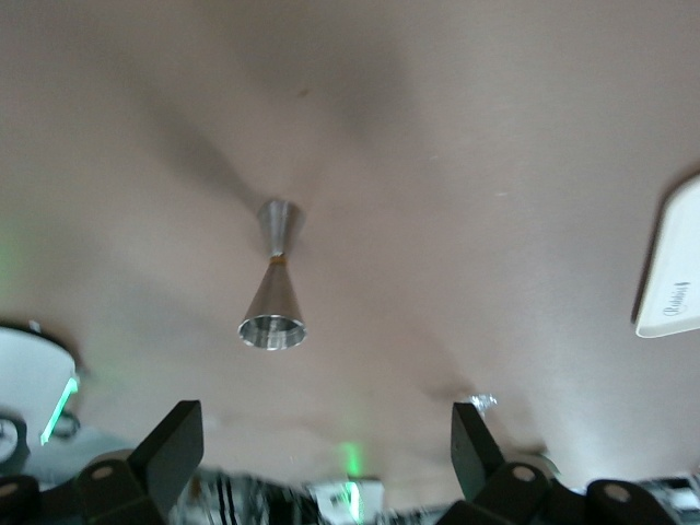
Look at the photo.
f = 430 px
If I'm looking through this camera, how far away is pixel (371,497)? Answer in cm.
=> 122.9
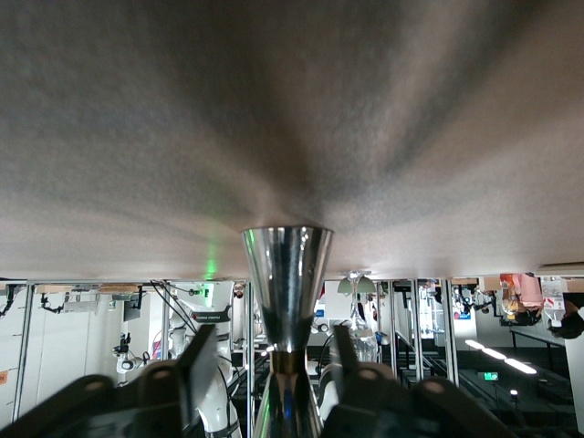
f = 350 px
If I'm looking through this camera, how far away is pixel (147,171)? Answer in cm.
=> 7.3
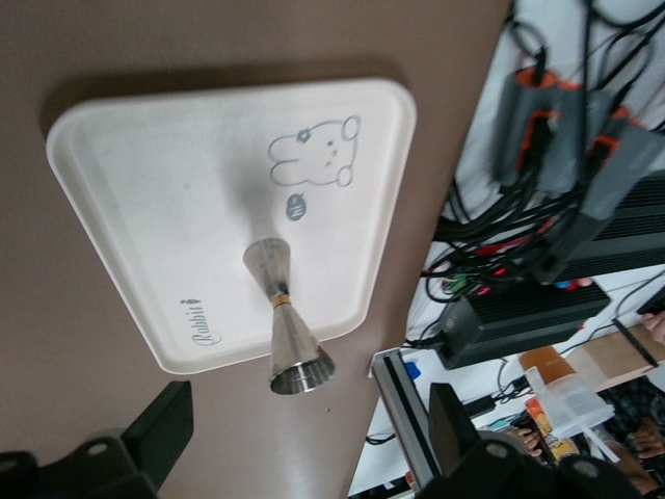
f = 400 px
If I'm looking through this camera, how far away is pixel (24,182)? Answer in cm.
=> 23.2
